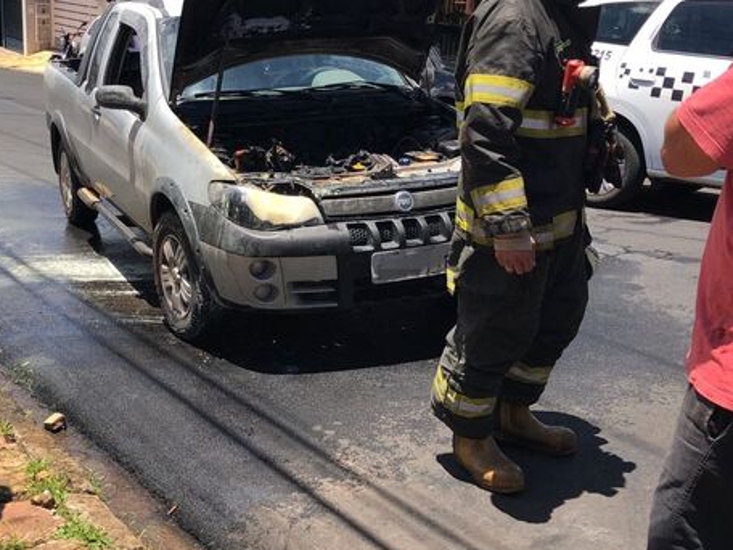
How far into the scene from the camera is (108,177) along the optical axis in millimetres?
6275

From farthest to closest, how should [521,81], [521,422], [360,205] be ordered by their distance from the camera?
[360,205] → [521,422] → [521,81]

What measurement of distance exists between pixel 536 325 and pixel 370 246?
133 cm

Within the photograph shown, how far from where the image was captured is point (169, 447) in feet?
13.6

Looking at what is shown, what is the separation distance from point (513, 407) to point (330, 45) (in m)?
2.85

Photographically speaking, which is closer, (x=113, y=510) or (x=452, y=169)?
(x=113, y=510)

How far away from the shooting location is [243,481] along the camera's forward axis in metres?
3.84

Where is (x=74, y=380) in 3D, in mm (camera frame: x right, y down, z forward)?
(-1442, 521, 4811)

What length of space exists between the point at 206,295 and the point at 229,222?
1.50 feet

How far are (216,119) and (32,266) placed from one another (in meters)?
1.92

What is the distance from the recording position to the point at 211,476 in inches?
153

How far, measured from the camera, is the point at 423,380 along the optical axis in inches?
192

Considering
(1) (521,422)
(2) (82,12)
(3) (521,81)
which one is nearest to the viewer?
(3) (521,81)

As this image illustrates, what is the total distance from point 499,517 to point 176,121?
283 centimetres

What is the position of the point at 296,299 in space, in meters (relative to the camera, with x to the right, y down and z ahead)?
(-0.34, 0.12, 4.75)

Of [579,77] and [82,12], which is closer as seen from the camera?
[579,77]

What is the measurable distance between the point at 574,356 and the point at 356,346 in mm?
1131

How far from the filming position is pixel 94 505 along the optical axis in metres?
3.52

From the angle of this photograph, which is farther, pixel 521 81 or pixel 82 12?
pixel 82 12

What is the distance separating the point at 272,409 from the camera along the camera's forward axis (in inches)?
177

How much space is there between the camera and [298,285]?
4.72 metres

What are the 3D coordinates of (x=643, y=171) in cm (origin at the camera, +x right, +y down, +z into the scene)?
(234, -88, 869)

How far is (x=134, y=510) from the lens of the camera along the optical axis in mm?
3645
